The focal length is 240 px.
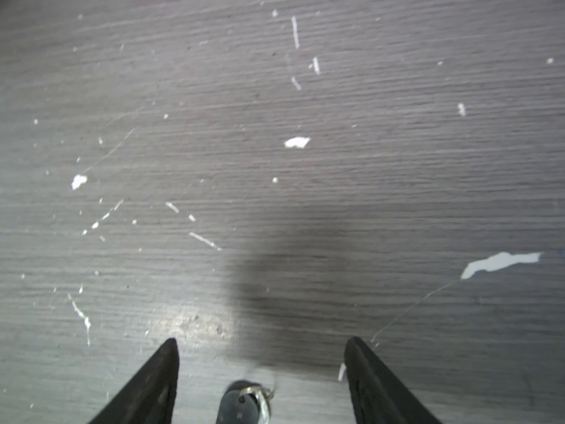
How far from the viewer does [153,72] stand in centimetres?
13.7

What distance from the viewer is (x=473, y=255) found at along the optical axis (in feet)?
0.400

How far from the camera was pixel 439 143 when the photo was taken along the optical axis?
0.125 m

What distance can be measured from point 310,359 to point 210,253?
2.96 inches

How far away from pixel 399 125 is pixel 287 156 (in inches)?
2.32

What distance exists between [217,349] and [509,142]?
177mm

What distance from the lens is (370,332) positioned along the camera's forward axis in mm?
124

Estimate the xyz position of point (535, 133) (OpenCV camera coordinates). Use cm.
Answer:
(11.8, -3.5, 12.2)

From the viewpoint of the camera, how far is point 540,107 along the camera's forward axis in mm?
122

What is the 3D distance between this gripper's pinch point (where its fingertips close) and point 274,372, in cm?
4.5

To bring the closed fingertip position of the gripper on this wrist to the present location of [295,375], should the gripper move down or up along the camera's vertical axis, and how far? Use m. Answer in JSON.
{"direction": "down", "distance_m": 0.030}

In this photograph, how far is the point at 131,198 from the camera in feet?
0.446

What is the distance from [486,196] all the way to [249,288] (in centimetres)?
12.6

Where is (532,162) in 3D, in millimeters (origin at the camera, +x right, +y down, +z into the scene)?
(116, -22, 122)

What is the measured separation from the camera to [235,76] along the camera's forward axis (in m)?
0.134

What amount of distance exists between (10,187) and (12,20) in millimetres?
105

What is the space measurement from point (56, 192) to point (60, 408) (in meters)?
0.126

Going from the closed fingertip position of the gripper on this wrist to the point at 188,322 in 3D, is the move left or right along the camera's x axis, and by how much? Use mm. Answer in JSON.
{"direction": "left", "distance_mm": 45}

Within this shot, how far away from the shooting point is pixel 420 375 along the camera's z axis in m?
0.122

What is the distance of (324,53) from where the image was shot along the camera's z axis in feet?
0.427

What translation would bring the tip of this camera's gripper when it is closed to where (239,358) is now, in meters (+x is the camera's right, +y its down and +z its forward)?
(-0.016, 0.024, 0.035)

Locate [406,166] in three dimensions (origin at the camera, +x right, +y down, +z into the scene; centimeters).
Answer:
(6.2, -2.1, 12.6)
